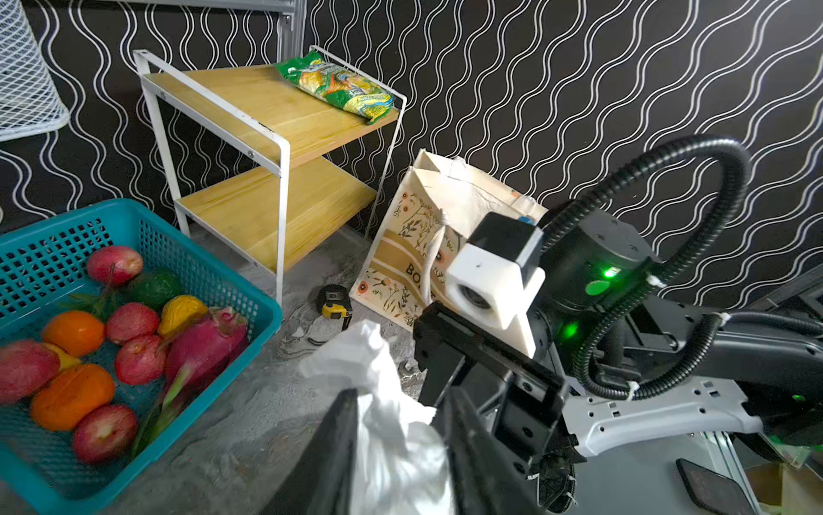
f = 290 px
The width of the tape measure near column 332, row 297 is 8 cm.
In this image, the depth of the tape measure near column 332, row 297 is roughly 57 cm.
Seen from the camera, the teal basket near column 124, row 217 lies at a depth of 48 cm.
